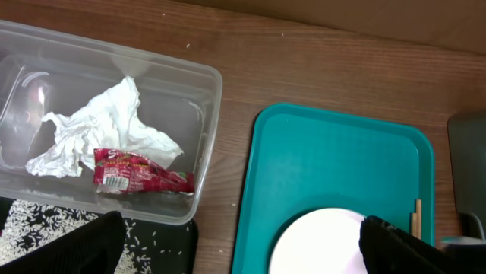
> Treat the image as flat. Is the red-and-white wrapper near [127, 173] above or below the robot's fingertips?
above
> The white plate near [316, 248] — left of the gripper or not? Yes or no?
no
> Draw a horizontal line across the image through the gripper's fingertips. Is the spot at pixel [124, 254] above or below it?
below
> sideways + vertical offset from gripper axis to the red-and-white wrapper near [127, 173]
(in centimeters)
15.5 centimeters left, 11.5 centimeters down
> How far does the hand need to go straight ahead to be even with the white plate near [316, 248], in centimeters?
about 18.5 centimeters
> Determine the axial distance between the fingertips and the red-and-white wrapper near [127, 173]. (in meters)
about 0.202 meters
